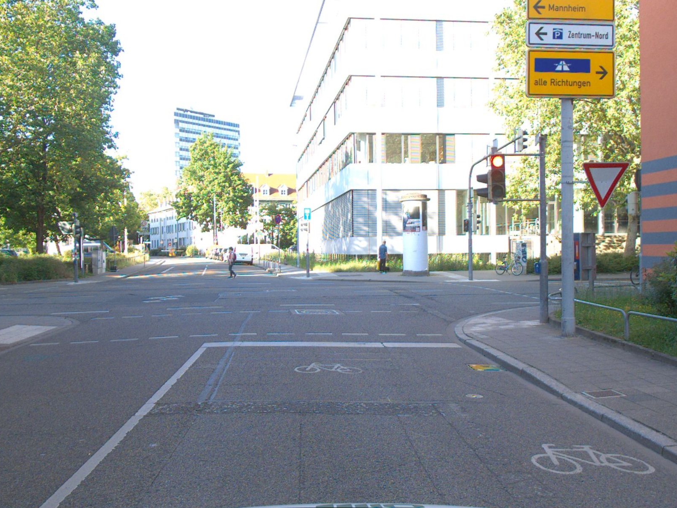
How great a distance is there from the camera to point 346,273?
39340 mm

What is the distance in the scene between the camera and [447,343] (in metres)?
11.6

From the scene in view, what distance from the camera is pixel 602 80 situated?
1121 cm

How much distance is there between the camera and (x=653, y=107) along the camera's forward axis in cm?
1689

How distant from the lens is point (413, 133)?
47.6m

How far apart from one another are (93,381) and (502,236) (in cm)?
4266

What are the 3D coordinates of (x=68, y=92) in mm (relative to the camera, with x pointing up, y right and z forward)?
(7314, -12867, 32406)

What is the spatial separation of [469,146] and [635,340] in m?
39.6

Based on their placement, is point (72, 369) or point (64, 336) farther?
point (64, 336)

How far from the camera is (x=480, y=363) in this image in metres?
9.88

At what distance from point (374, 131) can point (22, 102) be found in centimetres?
2391

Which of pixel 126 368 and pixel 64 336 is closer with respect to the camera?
pixel 126 368

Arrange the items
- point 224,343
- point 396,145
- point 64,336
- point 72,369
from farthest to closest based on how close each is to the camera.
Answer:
point 396,145 → point 64,336 → point 224,343 → point 72,369

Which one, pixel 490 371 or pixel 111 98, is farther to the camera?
pixel 111 98

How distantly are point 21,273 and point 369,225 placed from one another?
22445 mm

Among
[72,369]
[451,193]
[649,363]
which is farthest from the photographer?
[451,193]

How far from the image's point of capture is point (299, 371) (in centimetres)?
877

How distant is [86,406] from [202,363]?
2.53 m

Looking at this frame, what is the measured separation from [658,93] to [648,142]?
1.17 m

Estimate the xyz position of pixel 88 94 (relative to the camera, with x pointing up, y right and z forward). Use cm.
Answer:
(733, -1206, 3279)

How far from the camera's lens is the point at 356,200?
47130 millimetres

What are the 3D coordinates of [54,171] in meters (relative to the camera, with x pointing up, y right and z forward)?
(4.42, -16.02, 38.42)

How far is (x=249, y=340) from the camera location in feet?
37.9
